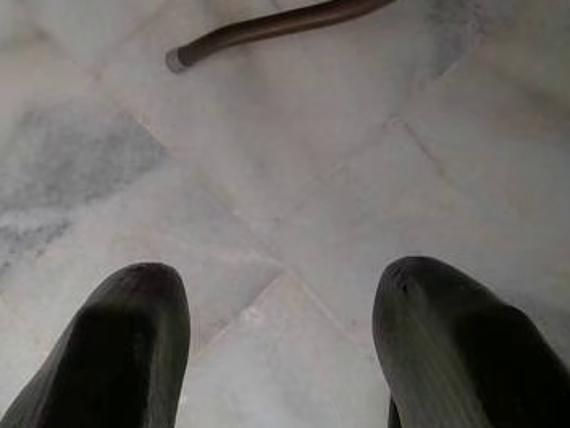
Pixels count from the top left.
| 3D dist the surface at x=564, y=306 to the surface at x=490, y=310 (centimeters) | 65 |
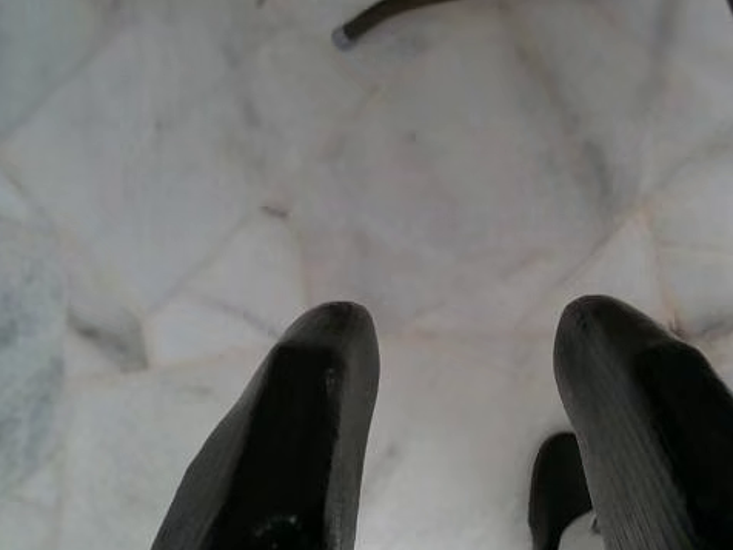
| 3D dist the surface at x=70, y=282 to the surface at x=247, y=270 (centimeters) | 22 |
